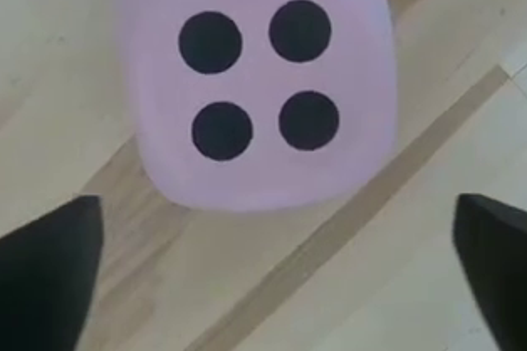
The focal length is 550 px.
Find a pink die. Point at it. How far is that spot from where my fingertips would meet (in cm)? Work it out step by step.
Where the fingertips would meet: at (287, 219), depth ≈ 11.0 cm
Pink die: at (254, 69), depth ≈ 15.2 cm
Forward = object depth - fingertip depth = 15.2 - 11.0 = 4.2 cm
Right of the fingertips ≈ -0.5 cm
Down from the fingertips ≈ -3.4 cm
Straight-line distance = √(forward² + right² + down²) = √(4.2² + (-0.5)² + (-3.4)²) = 5.4 cm
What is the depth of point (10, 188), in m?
0.244
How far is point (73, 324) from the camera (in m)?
0.091
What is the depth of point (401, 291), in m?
0.256
